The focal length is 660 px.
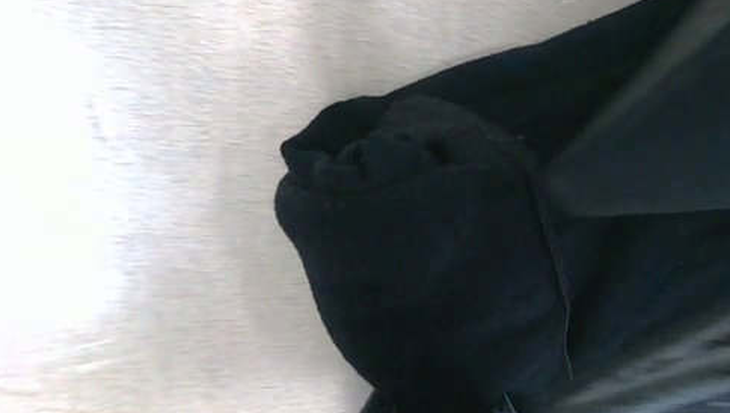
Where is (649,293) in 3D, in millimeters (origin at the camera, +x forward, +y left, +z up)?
(155, -71, -22)

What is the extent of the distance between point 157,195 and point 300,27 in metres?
0.05

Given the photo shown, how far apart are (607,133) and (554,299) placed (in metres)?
0.03

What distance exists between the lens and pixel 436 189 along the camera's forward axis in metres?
0.10

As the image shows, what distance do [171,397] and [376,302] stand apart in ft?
0.24

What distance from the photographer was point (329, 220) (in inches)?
4.10

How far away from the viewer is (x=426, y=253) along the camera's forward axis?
0.350 ft

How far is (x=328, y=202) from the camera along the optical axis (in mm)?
104

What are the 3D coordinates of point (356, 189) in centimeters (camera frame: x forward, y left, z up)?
(10.5, 0.1, 0.3)

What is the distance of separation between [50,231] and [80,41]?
0.129 feet

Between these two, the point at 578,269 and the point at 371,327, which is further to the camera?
the point at 578,269

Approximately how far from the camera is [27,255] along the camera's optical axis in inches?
5.68

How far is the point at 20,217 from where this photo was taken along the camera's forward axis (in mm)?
142

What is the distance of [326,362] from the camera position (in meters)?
0.16

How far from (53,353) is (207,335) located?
3.2cm

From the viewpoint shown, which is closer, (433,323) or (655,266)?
(433,323)

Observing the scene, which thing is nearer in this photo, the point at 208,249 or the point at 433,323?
the point at 433,323

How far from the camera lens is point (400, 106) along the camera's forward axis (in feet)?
0.44

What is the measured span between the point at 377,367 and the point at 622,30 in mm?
92

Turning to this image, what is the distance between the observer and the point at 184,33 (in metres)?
0.13

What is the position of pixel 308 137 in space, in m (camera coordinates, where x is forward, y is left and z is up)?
(0.133, 0.011, 0.013)
